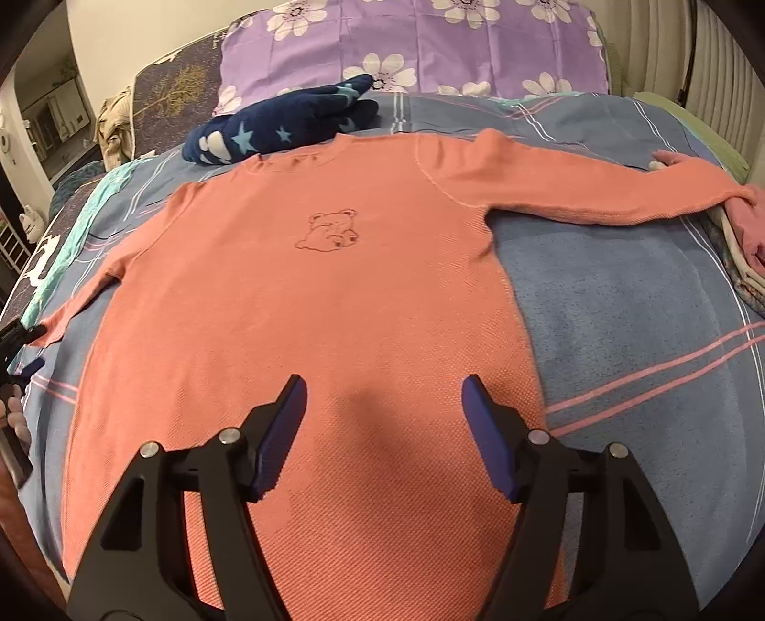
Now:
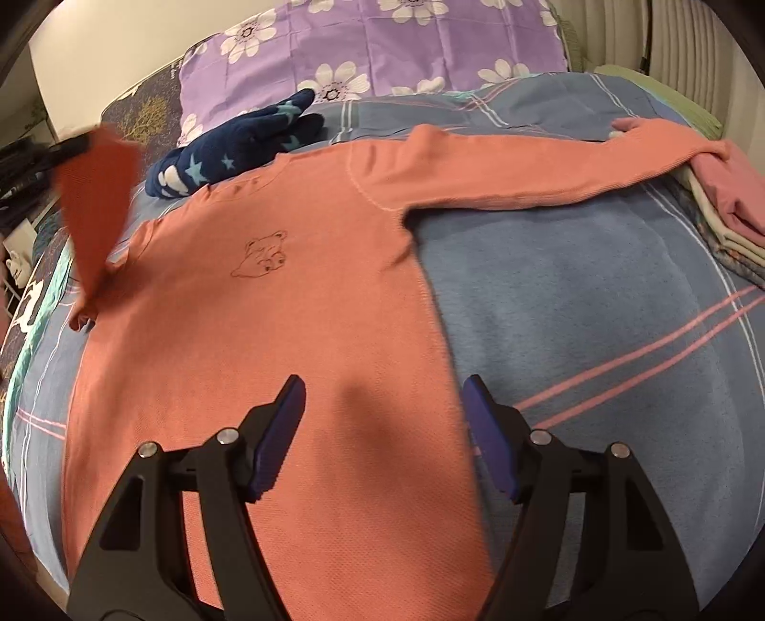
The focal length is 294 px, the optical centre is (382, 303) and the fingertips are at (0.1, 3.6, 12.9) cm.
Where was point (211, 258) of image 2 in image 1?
[269, 227]
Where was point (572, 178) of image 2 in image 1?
[625, 203]
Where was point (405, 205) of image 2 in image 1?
[486, 204]
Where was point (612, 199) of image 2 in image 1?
[656, 226]
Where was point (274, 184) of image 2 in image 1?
[336, 163]
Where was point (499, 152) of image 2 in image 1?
[560, 166]
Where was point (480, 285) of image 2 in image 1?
[552, 287]
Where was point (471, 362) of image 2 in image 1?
[547, 355]
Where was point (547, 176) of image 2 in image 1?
[603, 197]
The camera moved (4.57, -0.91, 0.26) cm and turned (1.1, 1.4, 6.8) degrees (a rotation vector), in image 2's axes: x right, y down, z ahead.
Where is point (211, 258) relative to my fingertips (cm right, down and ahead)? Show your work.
In image 1: (269, 227)
Lens distortion: too large to triangulate
Depth ≈ 23.6 cm
Right of the camera ≈ -15.7 cm
Down from the camera ≈ -4.1 cm
Offset = (right, down, depth) − fingertips = (-15.7, -4.1, 23.6) − (0.1, 3.6, 12.9) = (-15.8, -7.7, 10.7) cm
If I closed now, would that point be between the fingertips? no
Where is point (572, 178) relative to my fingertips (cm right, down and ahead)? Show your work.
In image 1: (625, 203)
Lens distortion: too large to triangulate
Depth ≈ 19.4 cm
Right of the camera ≈ 16.1 cm
Down from the camera ≈ -10.5 cm
Offset = (right, down, depth) − fingertips = (16.1, -10.5, 19.4) − (0.1, 3.6, 12.9) = (16.0, -14.1, 6.5) cm
If I closed now, would that point be between the fingertips? no
